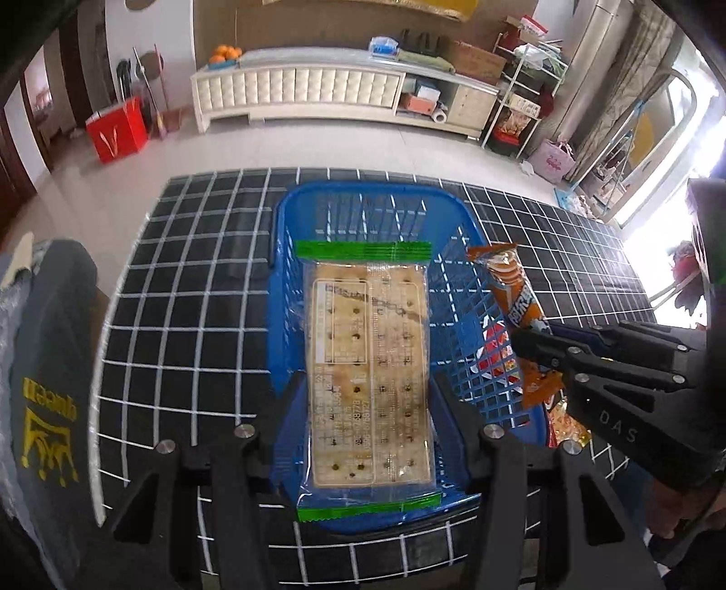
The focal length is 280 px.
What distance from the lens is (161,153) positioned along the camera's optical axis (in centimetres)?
106.6

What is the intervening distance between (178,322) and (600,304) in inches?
27.15

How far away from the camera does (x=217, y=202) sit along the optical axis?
14.34 inches

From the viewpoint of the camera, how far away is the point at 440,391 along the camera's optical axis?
0.330 ft

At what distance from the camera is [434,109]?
4.245 feet

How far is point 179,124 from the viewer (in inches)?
46.96

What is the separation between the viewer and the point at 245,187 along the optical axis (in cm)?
38.7

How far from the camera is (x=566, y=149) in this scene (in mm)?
1283

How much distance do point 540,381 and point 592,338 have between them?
0.044 meters

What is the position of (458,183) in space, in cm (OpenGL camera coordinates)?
(17.1, 22.7, -47.2)

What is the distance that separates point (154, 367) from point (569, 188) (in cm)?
212.0

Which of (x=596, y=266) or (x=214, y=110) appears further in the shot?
(x=214, y=110)

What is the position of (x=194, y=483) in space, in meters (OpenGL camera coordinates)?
(-0.053, -0.055, -0.059)

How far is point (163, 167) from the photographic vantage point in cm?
101.0

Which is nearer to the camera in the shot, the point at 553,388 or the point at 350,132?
the point at 553,388

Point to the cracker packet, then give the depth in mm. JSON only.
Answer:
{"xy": [368, 376], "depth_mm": 113}

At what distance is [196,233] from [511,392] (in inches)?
16.47

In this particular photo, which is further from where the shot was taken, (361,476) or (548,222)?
(548,222)
